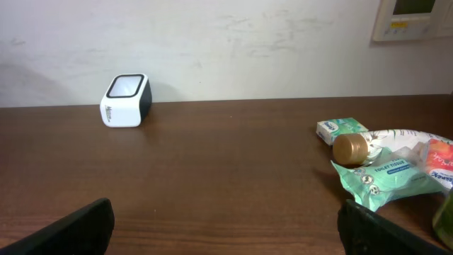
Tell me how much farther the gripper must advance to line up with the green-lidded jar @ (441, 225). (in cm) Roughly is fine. 12 cm.
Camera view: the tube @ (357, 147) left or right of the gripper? Right.
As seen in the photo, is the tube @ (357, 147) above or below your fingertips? Above.
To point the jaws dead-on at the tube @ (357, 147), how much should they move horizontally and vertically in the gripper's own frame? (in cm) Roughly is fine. 19 cm right / 10 cm down.
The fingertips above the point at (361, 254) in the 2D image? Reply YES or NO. YES.
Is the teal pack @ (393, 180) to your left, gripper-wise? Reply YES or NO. NO.
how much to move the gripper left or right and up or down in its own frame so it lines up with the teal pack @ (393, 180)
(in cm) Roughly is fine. 21 cm right / 11 cm down.
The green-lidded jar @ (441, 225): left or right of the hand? Right.
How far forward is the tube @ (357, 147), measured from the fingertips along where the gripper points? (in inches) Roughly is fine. 9 in.
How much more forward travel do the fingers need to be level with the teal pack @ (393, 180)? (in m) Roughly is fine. 0.16 m.
